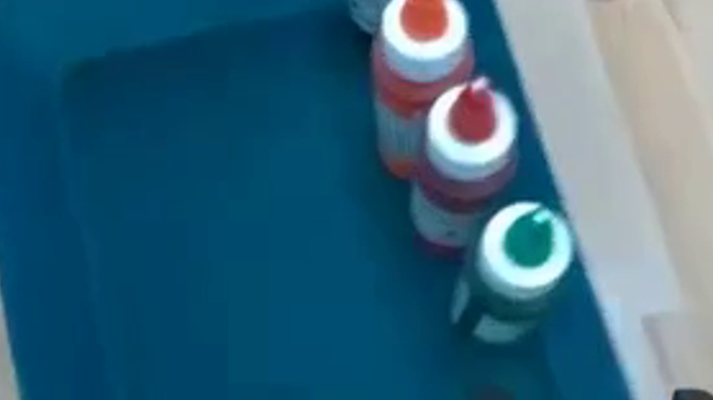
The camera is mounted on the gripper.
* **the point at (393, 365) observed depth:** 33.9 centimetres
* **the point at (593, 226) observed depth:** 35.3 centimetres
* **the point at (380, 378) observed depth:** 33.7 centimetres
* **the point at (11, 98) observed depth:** 34.1 centimetres
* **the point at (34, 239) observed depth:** 31.9 centimetres
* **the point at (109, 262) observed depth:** 36.1 centimetres
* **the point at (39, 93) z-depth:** 37.1 centimetres
